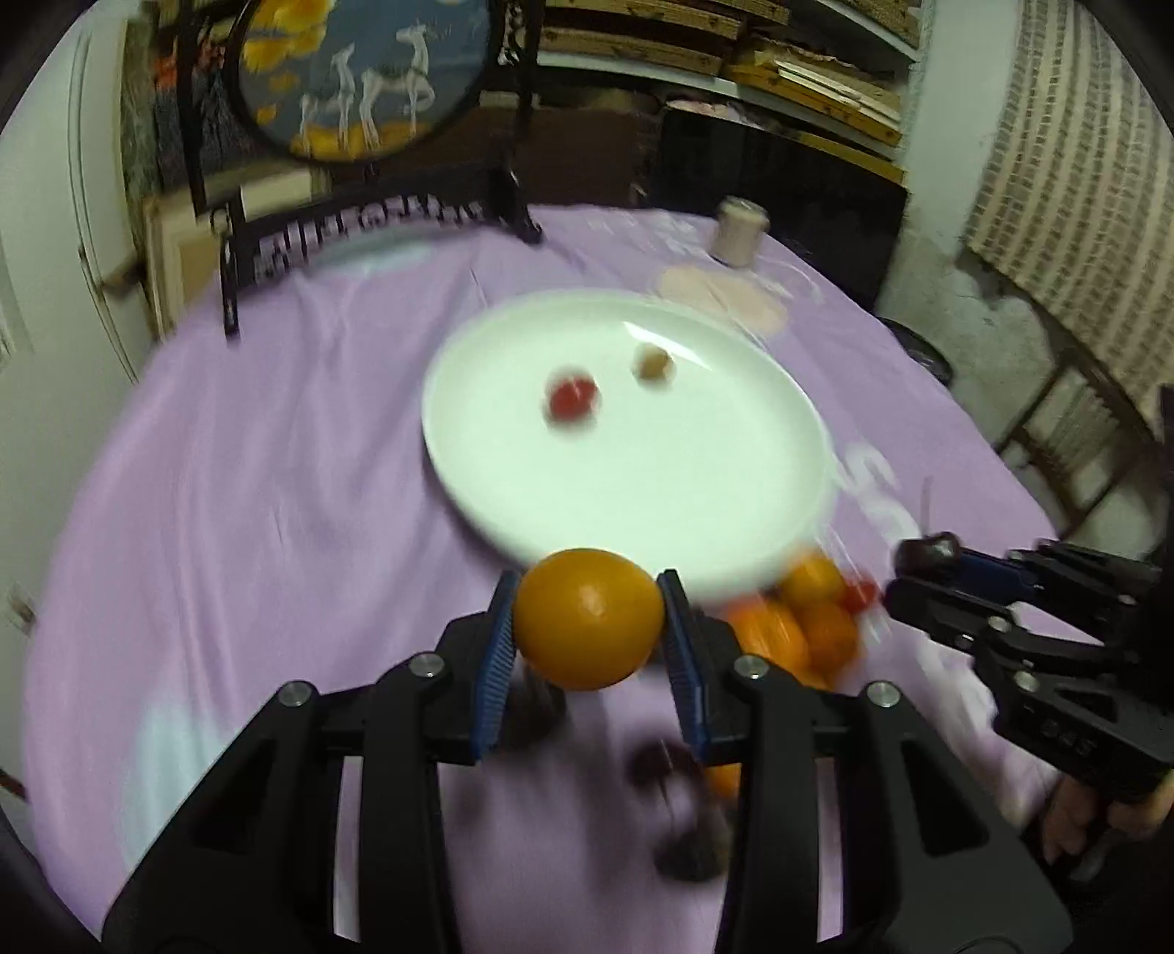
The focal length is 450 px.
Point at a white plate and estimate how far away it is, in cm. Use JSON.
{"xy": [661, 485], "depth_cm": 26.2}
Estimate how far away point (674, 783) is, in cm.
15.5
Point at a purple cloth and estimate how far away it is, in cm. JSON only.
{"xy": [257, 478], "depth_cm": 22.7}
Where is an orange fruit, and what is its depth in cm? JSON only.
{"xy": [588, 618], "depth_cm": 9.4}
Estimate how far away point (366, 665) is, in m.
0.168
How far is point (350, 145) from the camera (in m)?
0.337
